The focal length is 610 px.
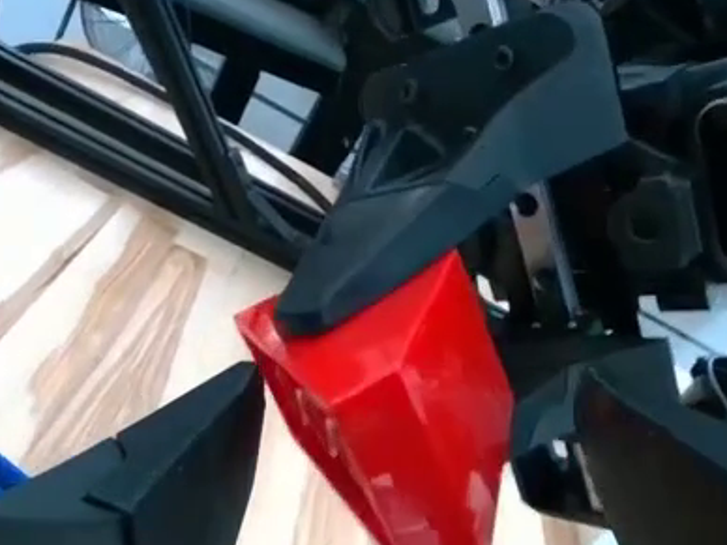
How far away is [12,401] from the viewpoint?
29.4 cm

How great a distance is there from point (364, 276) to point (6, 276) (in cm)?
32.1

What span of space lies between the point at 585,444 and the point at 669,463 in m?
0.024

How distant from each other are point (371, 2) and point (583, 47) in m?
0.062

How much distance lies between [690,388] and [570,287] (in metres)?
0.391

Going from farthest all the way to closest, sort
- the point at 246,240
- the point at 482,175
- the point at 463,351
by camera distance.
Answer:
the point at 246,240, the point at 482,175, the point at 463,351

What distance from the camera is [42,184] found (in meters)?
0.414

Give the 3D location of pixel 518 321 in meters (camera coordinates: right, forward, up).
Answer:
(0.043, 0.169, -0.014)

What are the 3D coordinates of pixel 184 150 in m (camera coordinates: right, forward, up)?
(-0.145, 0.497, 0.098)

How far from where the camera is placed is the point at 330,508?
34.0 cm

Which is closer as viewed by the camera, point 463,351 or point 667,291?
point 463,351

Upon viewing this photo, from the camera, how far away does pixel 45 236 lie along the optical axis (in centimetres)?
38.1

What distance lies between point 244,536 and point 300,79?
0.556 m

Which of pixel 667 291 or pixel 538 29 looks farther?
pixel 667 291

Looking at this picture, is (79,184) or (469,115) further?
(79,184)

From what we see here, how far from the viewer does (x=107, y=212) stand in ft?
1.400

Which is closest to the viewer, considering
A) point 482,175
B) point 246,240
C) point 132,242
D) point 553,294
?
point 482,175

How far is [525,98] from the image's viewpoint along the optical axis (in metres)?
0.116

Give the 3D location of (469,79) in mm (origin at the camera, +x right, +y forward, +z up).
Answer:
(23, 132, 41)

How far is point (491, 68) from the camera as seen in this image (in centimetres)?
12.8

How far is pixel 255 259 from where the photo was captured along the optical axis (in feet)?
1.557

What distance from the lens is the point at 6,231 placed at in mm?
370

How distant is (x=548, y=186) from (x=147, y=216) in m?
0.361
